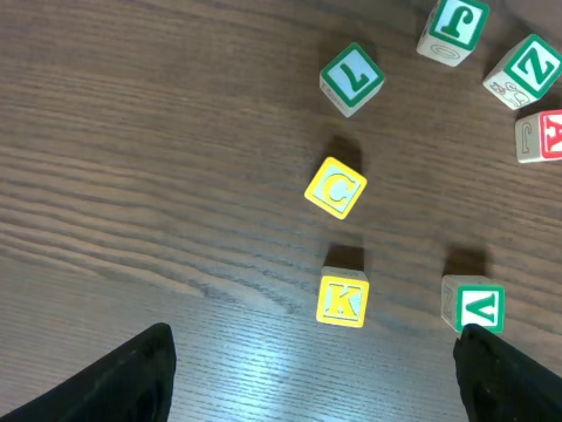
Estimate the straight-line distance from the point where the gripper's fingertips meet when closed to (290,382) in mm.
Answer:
200

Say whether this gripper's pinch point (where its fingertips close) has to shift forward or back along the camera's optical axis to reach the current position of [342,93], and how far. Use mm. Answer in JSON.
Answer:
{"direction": "forward", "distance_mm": 136}

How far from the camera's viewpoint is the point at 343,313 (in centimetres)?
23.7

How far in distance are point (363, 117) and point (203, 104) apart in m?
0.112

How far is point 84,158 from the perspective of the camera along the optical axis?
11.11 inches

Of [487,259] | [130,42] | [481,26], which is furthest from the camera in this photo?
[130,42]

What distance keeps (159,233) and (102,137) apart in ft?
0.260

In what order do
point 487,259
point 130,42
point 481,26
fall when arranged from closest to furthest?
point 481,26, point 487,259, point 130,42

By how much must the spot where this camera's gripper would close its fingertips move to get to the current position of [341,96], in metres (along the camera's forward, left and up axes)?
(0.136, -0.030, 0.104)

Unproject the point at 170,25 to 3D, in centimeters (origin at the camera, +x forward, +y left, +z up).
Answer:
(27.1, 7.7, 13.0)

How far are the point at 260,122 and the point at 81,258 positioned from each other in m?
0.162

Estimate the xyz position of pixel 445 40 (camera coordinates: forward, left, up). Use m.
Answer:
(0.224, -0.101, 0.104)

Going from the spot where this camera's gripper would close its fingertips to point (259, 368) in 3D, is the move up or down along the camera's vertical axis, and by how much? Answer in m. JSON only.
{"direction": "down", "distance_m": 0.080}

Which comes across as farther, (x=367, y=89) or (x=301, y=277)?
(x=301, y=277)

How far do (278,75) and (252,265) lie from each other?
0.134 meters

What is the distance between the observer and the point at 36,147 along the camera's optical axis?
286 mm

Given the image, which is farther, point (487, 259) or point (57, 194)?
point (57, 194)

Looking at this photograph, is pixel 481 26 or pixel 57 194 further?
pixel 57 194

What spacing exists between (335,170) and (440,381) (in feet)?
0.558

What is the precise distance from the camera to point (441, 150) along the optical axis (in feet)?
0.837

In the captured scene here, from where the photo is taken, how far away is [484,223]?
0.254m

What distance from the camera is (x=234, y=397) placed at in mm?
279

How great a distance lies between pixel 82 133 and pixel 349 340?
0.241 meters

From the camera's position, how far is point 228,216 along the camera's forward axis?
27.3 cm

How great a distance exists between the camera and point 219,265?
0.275m

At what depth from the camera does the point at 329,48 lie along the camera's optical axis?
0.854ft

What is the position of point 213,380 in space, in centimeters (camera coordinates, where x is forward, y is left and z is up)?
(28.0, 4.8, -12.3)
